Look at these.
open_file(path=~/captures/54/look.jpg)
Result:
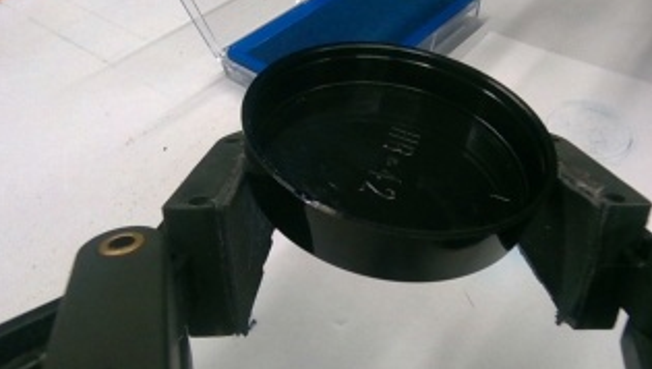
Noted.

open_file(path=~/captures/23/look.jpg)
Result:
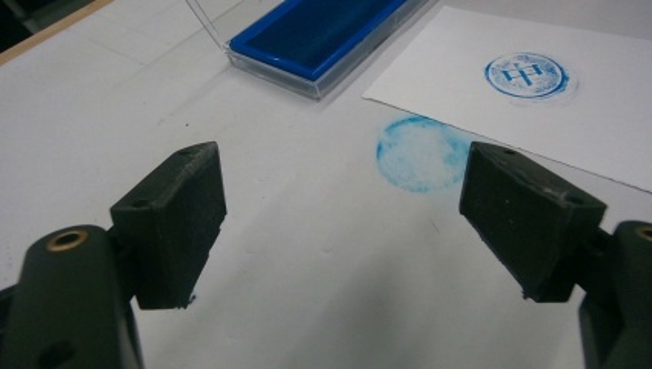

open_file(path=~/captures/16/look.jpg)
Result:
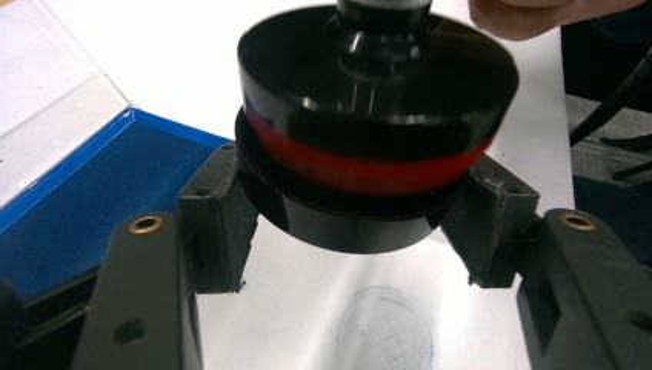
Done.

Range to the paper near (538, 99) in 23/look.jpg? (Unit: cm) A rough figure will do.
17 centimeters.
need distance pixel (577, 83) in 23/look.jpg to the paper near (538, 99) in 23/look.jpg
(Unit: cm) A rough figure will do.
2 centimeters.
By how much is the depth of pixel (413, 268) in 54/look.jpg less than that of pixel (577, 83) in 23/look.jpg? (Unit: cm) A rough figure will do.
11 centimeters.
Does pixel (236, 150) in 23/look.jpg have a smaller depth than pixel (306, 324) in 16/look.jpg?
No.
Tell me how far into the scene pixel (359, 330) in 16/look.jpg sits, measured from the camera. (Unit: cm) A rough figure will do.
14 centimeters.
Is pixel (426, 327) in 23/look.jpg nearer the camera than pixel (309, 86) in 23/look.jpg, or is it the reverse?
Pixel (426, 327) in 23/look.jpg.
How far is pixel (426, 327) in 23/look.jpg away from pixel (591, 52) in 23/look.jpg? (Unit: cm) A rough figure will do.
18 centimeters.
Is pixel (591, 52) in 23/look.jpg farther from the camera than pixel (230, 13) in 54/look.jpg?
No.
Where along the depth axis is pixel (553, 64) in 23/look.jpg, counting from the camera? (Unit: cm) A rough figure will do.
19 centimeters.
